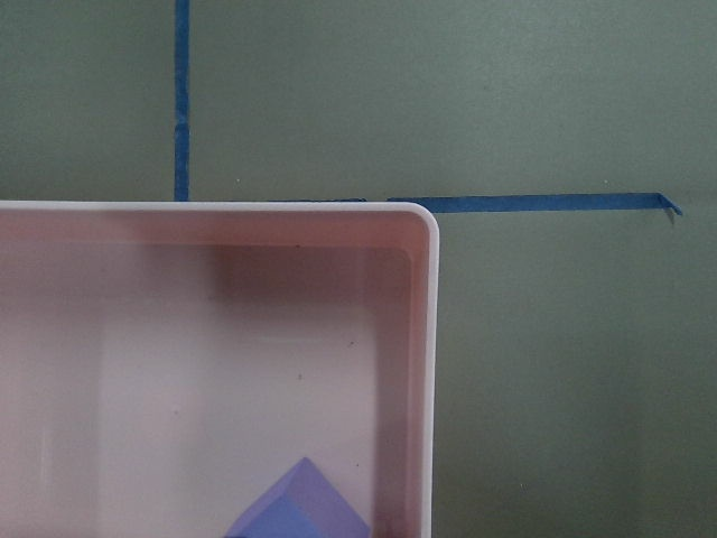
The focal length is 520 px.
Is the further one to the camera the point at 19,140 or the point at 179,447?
the point at 19,140

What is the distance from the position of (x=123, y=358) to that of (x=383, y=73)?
10.16 inches

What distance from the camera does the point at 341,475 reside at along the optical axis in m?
0.331

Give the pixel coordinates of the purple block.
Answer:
(298, 504)

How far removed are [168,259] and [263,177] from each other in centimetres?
8.5

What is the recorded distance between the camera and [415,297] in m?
0.322

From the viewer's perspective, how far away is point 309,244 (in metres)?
0.338

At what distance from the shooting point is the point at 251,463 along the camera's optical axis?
336 millimetres

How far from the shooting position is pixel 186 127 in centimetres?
35.5

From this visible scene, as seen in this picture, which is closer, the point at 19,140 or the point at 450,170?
the point at 450,170

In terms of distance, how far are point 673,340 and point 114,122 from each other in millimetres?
394

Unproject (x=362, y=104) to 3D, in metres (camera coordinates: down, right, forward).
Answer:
(-0.108, 0.002, 0.345)

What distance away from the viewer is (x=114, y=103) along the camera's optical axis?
0.361m

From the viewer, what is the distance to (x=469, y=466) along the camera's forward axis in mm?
326

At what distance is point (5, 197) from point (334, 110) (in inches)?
9.49

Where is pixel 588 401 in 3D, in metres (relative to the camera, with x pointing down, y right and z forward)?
(0.084, 0.142, 0.322)

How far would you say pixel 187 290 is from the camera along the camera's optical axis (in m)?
0.347
